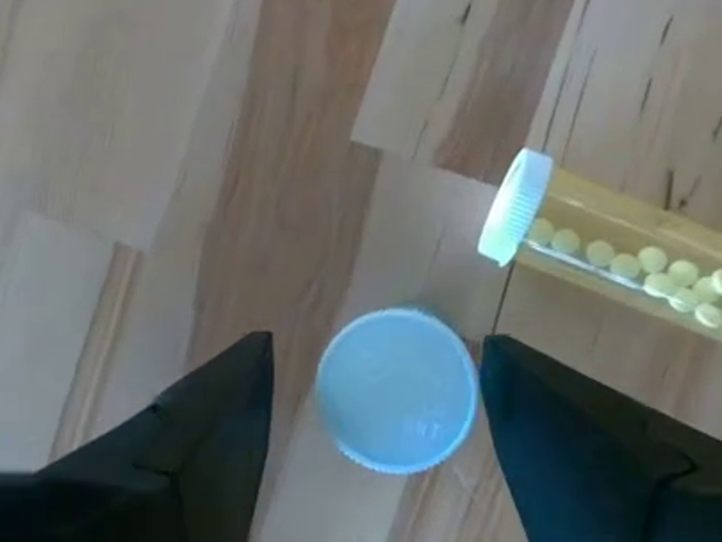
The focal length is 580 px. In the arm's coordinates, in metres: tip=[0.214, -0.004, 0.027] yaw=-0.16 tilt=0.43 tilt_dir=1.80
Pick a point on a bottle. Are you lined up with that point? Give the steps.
Bottle: at (567, 229)
Spot straight below the gripper: (388, 362)
Offset right in the image ≈ 0.044 m
Offset up in the image ≈ 0.029 m
Image right, in the arm's axes = (cos(yaw), sin(yaw)) = (cos(-0.16), sin(-0.16)) = (0.987, -0.159)
Image up, in the arm's axes = (-sin(yaw), cos(yaw)) = (0.159, 0.987)
Move = offset right · image right + offset up · image up = 0.044 · (0.987, -0.159) + 0.029 · (0.159, 0.987) = (0.048, 0.022) m
Target = tip + move = (0.214, -0.004) + (0.048, 0.022) = (0.262, 0.018) m
Length of the move = √(0.048² + 0.022²) = 0.053 m
Lined up (within 0.02 m)? 0.053 ≥ 0.02, so no
